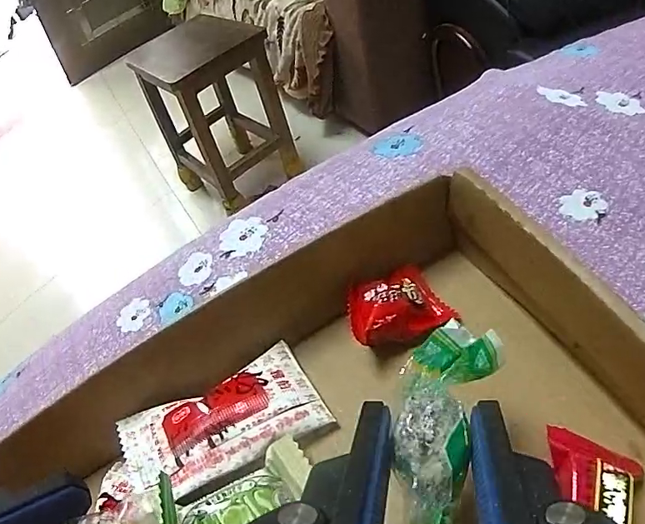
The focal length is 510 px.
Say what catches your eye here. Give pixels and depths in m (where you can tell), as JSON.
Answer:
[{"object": "thin green-and-clear twisted candy wrapper", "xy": [431, 472]}, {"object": "small red packet", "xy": [397, 306], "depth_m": 0.171}]

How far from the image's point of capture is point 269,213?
0.230 m

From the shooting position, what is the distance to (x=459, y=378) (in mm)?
121

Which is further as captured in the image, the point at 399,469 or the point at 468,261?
the point at 468,261

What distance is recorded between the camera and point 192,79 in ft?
3.475

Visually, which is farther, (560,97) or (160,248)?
(160,248)

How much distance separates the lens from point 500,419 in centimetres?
10.2

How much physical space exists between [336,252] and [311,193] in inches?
2.43

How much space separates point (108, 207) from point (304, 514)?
1742 millimetres

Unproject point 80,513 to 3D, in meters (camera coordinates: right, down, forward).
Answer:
(-0.076, 0.072, 0.128)

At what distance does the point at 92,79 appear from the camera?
2.510 meters

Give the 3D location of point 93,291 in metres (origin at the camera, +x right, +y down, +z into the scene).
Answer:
(-0.680, 0.078, 1.403)

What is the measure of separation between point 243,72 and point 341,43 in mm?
769

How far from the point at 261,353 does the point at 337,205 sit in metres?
0.074

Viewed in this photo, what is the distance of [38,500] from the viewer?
116 millimetres

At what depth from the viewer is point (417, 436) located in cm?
10.7

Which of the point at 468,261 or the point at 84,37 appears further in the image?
the point at 84,37

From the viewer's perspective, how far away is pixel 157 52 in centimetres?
120.3
